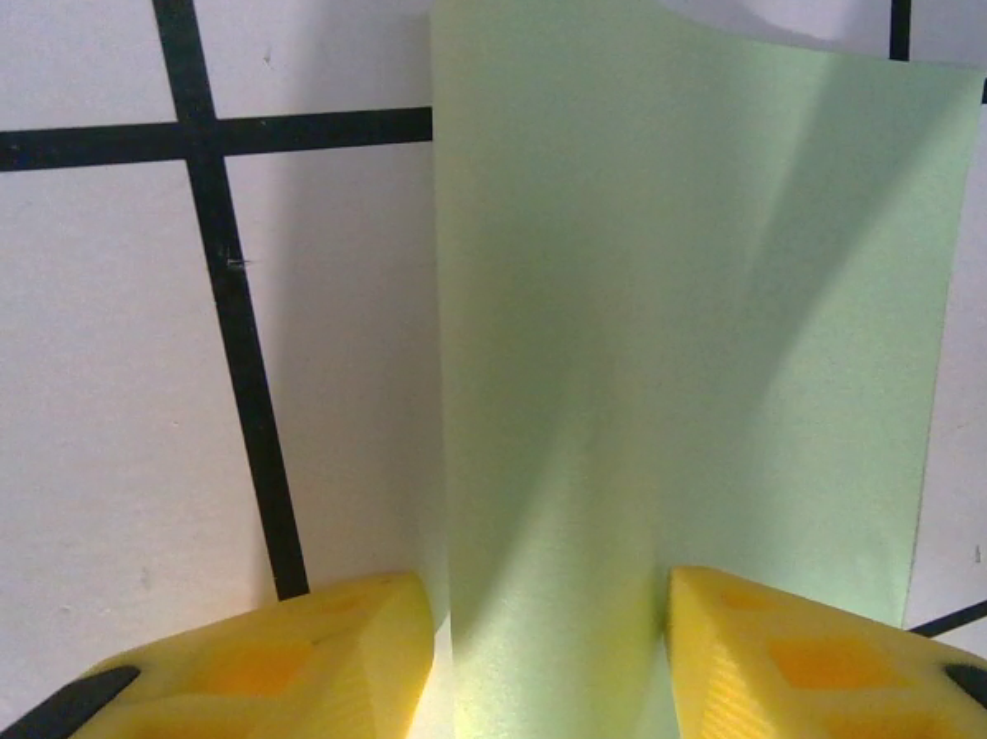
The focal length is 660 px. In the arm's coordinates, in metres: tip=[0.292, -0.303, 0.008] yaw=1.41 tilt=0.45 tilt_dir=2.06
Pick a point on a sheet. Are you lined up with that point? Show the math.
Sheet: pixel (692, 371)
Where the gripper would land: (534, 596)
Gap right in the image ≈ 0.024 m
Gap up in the image ≈ 0.030 m
Image right, in the arm's axes = (cos(yaw), sin(yaw)) = (cos(1.41), sin(1.41)) = (0.160, 0.987)
Image up, in the arm's axes = (-sin(yaw), cos(yaw)) = (-0.987, 0.160)
Move = gap right × image right + gap up × image up = 0.024 × (0.160, 0.987) + 0.030 × (-0.987, 0.160) = (-0.026, 0.028) m
Target = tip + move = (0.292, -0.303) + (-0.026, 0.028) = (0.266, -0.275) m
Length of the move = √((-0.026)² + 0.028²) = 0.038 m
Lined up (within 0.02 m)? 0.038 ≥ 0.02, so no
